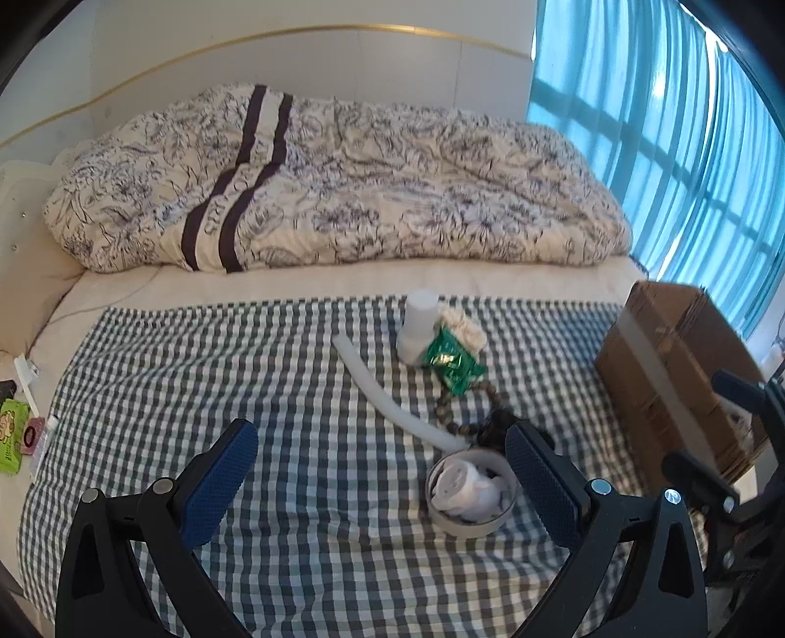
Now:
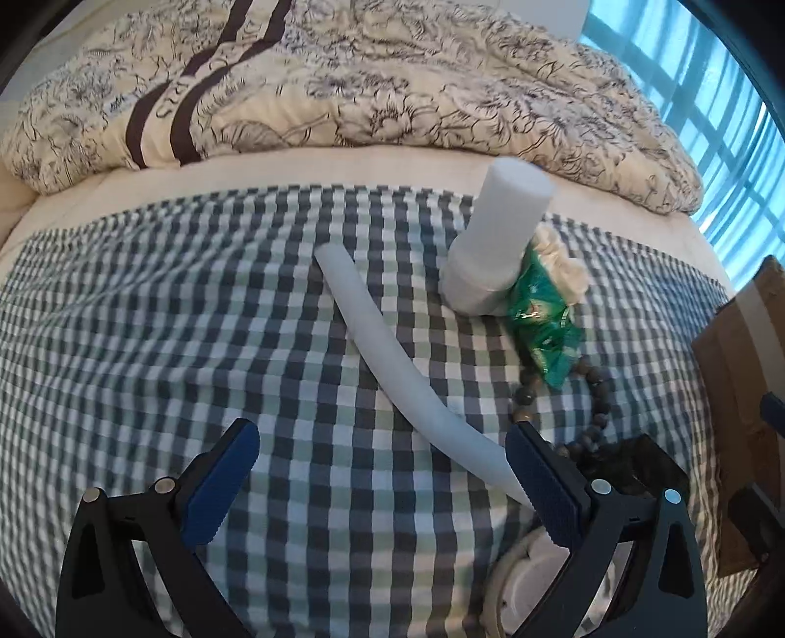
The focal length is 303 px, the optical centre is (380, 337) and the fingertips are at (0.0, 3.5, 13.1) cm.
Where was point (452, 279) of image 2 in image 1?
[401, 349]
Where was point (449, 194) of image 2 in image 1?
[405, 298]
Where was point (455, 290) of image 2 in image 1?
[403, 354]
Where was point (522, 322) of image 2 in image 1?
[435, 366]
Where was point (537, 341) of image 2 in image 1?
[446, 374]
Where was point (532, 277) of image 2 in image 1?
[441, 342]
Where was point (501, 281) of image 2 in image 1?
[424, 347]
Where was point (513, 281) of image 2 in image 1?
[430, 346]
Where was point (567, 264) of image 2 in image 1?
[471, 331]
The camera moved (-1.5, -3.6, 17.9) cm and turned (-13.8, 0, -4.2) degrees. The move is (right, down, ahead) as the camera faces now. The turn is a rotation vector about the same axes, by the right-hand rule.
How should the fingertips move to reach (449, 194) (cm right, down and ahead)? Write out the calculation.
Match in image 1: (405, 298)
Lens distortion: too large to triangulate
Depth by eye ~ 23.3 cm
Right of the camera ~ 5.8 cm
Down from the camera ~ -12.1 cm
From the fingertips = (right, down, depth) - fingertips = (5.8, -12.1, 23.3) - (0.0, 3.5, 13.1) = (5.8, -15.6, 10.2) cm
Between the fingers? no
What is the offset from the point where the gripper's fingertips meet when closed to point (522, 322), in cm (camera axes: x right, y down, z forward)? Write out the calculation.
Match in image 1: (435, 366)
Lens distortion: too large to triangulate
Depth by eye ~ 14.8 cm
Right of the camera ~ 7.5 cm
Down from the camera ~ -0.8 cm
From the fingertips = (right, down, depth) - fingertips = (7.5, -0.8, 14.8) - (0.0, 3.5, 13.1) = (7.5, -4.3, 1.7) cm
Between the fingers? no
